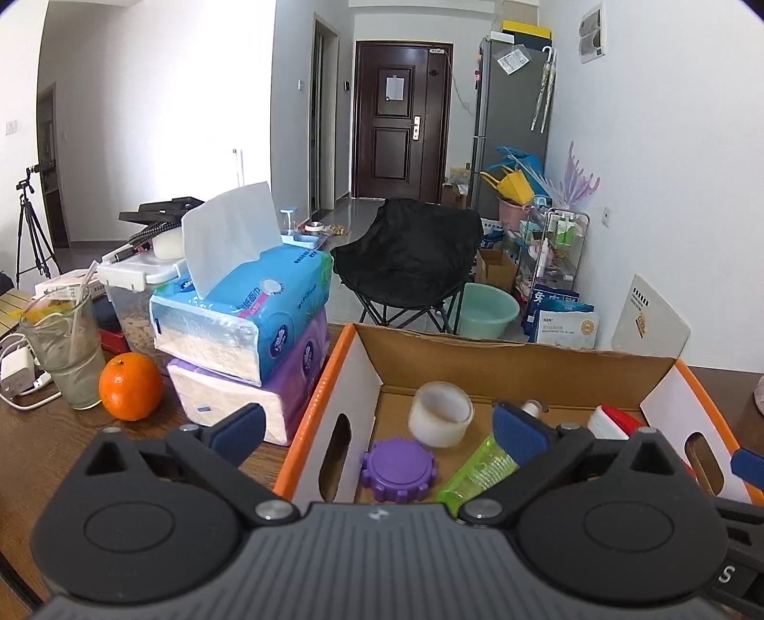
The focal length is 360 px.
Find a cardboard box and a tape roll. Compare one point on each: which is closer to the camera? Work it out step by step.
Cardboard box: at (375, 369), depth ≈ 31.5 cm
Tape roll: at (454, 412), depth ≈ 27.9 cm
Depths: 27.9 < 31.5
Closer to the camera: tape roll
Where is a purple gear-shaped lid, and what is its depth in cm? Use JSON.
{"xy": [399, 470], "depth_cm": 23.0}
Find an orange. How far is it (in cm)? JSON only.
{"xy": [131, 384], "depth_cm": 24.7}
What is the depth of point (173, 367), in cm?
23.9
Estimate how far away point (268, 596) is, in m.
0.037
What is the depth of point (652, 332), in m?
0.972
